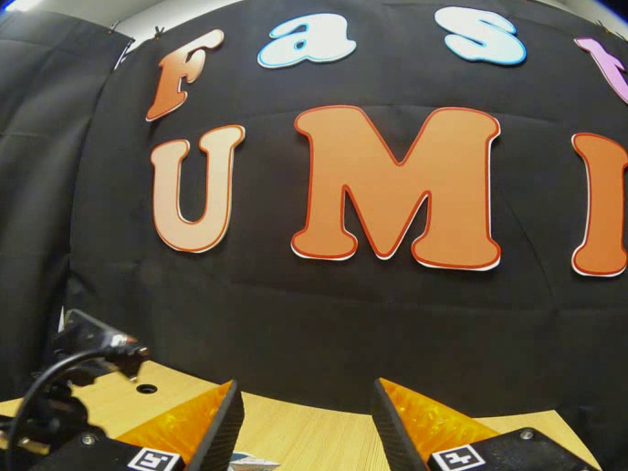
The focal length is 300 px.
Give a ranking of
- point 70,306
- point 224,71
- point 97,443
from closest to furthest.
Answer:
point 97,443
point 224,71
point 70,306

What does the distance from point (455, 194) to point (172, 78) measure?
819 millimetres

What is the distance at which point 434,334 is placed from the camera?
451 mm

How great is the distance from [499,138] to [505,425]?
0.634 m

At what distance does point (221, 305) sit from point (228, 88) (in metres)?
0.565

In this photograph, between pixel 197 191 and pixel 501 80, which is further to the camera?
pixel 197 191

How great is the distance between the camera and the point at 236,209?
1.857 ft

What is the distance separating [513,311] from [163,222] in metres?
0.771

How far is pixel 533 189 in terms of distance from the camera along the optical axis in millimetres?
379

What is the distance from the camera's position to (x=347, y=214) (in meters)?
0.491

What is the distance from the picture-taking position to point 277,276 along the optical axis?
541mm

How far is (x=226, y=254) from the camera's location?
579 millimetres

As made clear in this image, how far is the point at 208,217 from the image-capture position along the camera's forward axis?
0.591 meters

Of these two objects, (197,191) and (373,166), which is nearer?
(373,166)

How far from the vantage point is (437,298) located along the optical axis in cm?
44.7

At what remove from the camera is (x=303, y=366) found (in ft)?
1.756

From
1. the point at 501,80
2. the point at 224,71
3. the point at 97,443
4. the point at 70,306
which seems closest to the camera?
the point at 97,443

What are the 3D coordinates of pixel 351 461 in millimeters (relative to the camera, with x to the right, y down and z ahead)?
(68, 418, 340)

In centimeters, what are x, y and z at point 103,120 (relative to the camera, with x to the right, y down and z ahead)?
(-65.9, -43.7, 68.6)

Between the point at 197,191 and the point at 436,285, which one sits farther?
the point at 197,191

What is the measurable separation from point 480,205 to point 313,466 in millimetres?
547

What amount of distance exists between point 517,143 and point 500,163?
59 mm

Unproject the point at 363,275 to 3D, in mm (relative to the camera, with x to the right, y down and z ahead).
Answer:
(85, 76, 487)
